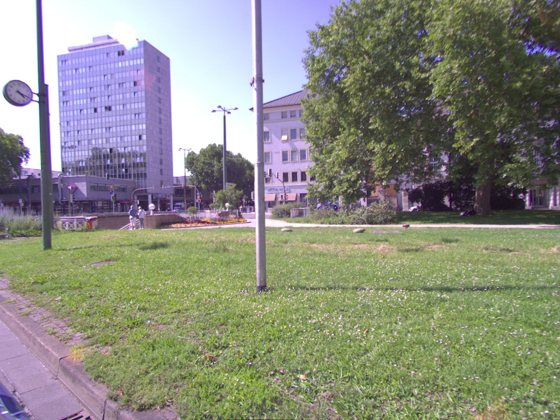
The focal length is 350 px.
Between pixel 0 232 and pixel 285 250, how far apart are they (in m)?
18.8

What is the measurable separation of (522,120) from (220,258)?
69.5ft

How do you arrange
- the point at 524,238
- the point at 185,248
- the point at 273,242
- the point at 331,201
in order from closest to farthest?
1. the point at 185,248
2. the point at 273,242
3. the point at 524,238
4. the point at 331,201

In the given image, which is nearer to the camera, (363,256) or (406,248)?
(363,256)

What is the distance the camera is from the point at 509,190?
34514mm

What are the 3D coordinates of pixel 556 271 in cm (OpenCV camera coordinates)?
(435, 93, 568)

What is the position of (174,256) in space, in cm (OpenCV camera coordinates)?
(-241, 104, 790)

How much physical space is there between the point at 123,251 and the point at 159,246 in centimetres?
92

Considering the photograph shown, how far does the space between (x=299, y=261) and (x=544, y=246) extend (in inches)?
241

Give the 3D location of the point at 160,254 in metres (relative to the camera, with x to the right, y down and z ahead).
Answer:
(-2.87, 1.05, 8.30)

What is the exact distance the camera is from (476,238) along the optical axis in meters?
10.8

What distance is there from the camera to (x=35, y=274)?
277 inches

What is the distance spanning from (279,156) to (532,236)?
5172 centimetres

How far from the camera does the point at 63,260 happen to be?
8.70 metres

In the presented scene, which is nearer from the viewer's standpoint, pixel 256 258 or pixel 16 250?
pixel 256 258

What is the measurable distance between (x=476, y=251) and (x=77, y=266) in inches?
356

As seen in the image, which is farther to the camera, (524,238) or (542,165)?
(542,165)

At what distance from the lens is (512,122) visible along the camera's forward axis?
18.6 meters

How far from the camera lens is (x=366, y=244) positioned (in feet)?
30.3

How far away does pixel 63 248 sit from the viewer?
10.7m

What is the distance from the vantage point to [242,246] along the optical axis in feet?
29.2

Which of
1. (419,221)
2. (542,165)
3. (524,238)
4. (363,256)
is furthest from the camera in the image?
(419,221)

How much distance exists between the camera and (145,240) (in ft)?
35.6
